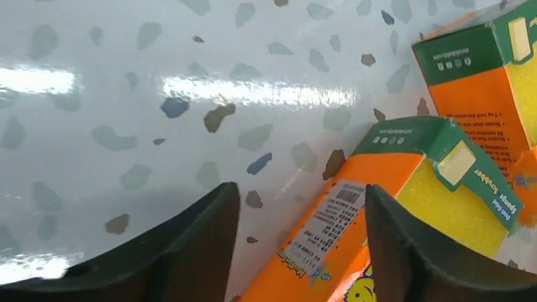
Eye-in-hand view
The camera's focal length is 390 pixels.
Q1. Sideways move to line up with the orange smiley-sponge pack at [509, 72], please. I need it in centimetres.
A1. 10.6 centimeters to the right

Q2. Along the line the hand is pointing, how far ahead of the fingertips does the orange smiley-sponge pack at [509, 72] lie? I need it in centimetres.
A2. 7.4 centimeters

